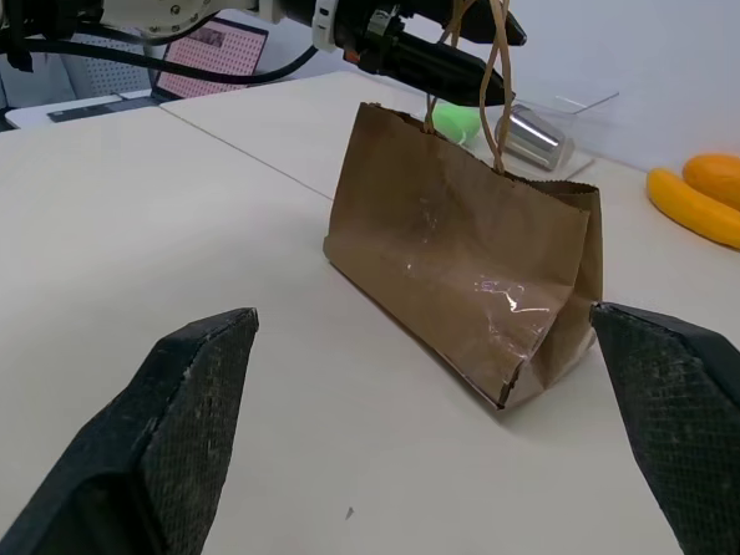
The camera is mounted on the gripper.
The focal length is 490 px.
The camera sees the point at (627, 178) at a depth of 647mm.
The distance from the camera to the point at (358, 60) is 283mm.
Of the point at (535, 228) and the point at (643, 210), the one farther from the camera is the point at (643, 210).
